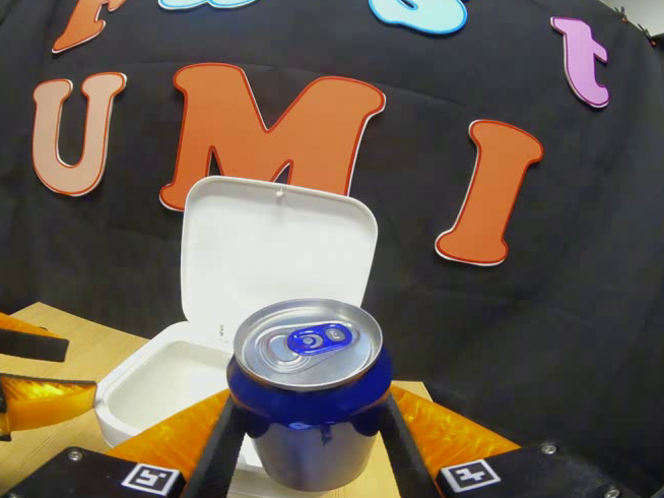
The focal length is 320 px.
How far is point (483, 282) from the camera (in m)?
0.565
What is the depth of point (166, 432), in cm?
9.5
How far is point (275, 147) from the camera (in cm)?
48.7
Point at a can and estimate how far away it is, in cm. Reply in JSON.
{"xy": [310, 368], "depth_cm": 10.4}
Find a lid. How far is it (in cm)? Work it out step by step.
Location: (278, 239)
Endpoints: (181, 256), (366, 281)
Size in pixels = sqrt((366 - 181)^2 + (281 - 256)^2) = 187 px
Physical size: about 19.1 cm
Depth = focal length * physical size / size in pixels = 320 * 19.1 / 187 = 32.7 cm
